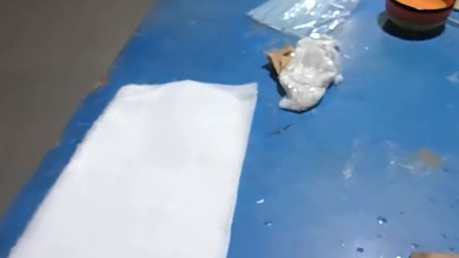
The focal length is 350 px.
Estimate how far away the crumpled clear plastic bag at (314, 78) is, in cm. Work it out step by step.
Edge pixels: (309, 36), (309, 109)
True size: about 14.9 cm
Size in pixels = 109 - 36 = 73 px
Distance = focal length * true size / size in pixels = 350 * 14.9 / 73 = 71.4 cm
